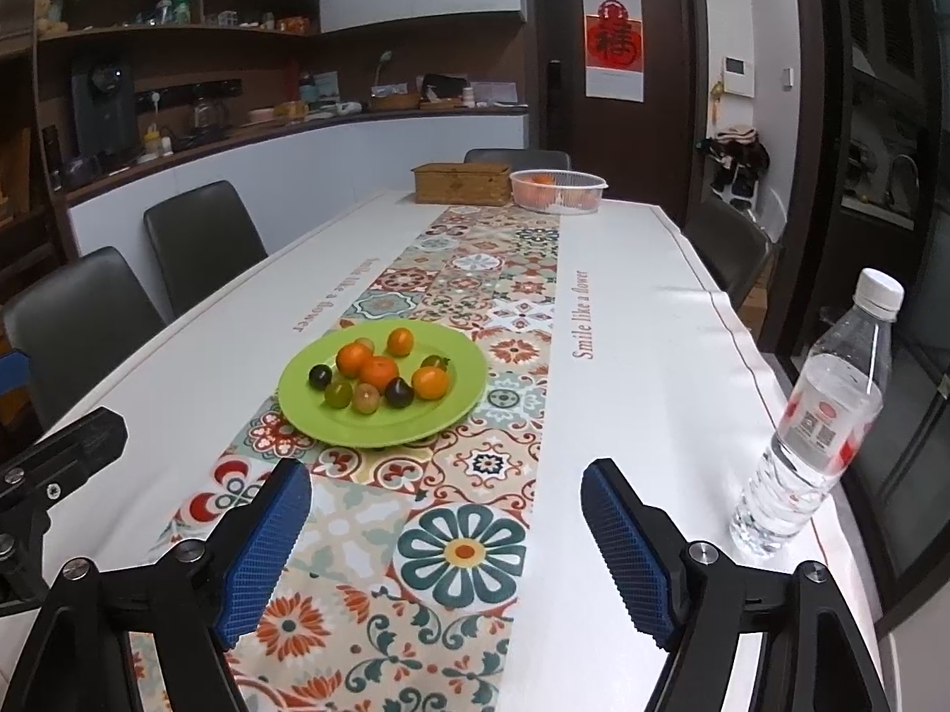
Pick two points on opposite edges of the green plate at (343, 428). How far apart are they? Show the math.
Real size ≈ 21.7 cm
Edge pixels: (280, 408), (484, 358)
Size in the image = √((484 − 280)² + (408 − 358)²) = 210 px
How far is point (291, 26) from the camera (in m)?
1.702
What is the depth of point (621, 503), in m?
0.093
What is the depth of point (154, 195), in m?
0.985
